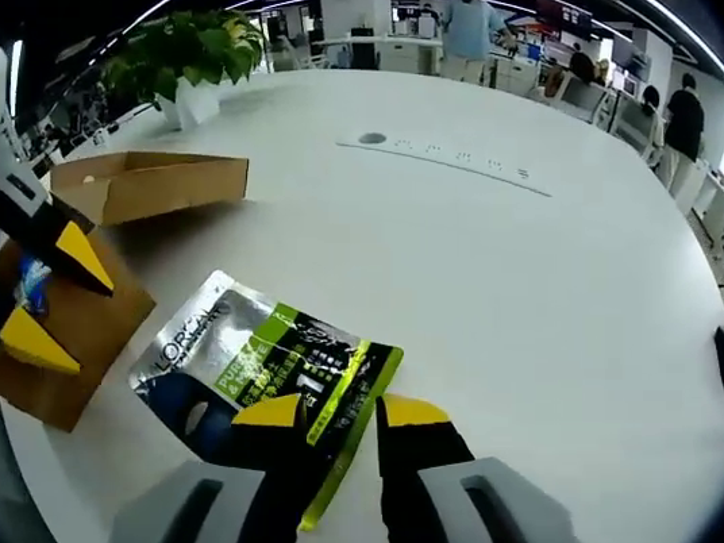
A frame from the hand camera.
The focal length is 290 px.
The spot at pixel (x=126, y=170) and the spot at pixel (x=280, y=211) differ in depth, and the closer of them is the spot at pixel (x=280, y=211).
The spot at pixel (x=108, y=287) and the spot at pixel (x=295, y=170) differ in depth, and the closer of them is the spot at pixel (x=108, y=287).
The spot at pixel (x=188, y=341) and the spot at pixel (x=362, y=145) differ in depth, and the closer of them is the spot at pixel (x=188, y=341).
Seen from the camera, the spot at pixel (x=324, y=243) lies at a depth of 235 millimeters.
